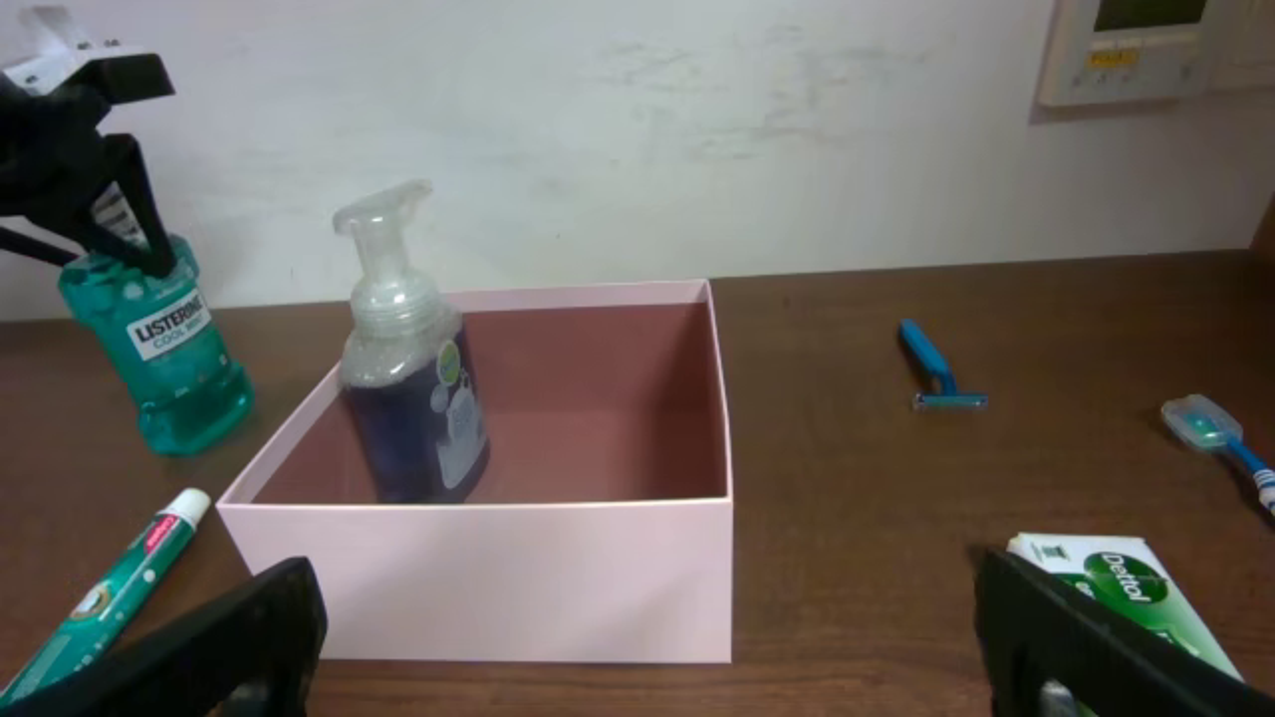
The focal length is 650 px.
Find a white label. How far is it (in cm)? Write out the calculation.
Position in the image: (170, 327)
Opposite edges: (136, 344), (206, 307)
Apparent size = √((206 - 136)² + (344 - 307)²) = 79 px
Actual size ≈ 4.7 cm
Distance from the camera = focal length · actual size / apparent size = 650 · 4.7 / 79 = 38.7 cm
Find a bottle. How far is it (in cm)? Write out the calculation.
Position in the image: (409, 385)
Opposite edges: (340, 363), (463, 335)
Apparent size = √((463 - 340)² + (363 - 335)²) = 126 px
Actual size ≈ 6.1 cm
Distance from the camera = focal length · actual size / apparent size = 650 · 6.1 / 126 = 31.5 cm
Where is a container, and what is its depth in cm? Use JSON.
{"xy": [564, 570], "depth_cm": 23.8}
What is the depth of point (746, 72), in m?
0.534
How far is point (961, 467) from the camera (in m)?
0.364
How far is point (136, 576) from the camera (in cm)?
31.6
